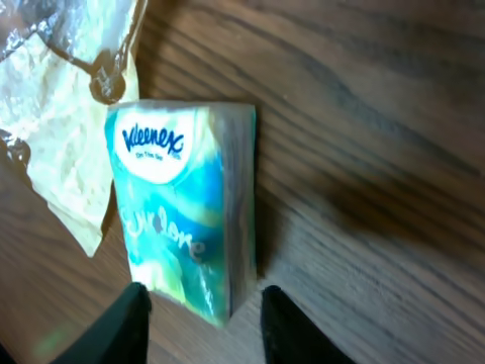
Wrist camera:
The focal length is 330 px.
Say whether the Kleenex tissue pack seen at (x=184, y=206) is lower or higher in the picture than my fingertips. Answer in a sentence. In the picture, the Kleenex tissue pack seen at (x=184, y=206) appears higher than the fingertips.
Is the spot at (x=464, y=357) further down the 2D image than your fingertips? Yes.
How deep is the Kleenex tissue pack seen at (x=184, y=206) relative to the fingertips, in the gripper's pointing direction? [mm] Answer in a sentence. Along the tool axis, the Kleenex tissue pack seen at (x=184, y=206) sits beyond the tool tip by 17 mm.
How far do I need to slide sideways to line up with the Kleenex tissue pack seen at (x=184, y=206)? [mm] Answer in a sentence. The left/right displacement of the Kleenex tissue pack seen at (x=184, y=206) relative to the tool tip is 9 mm left.
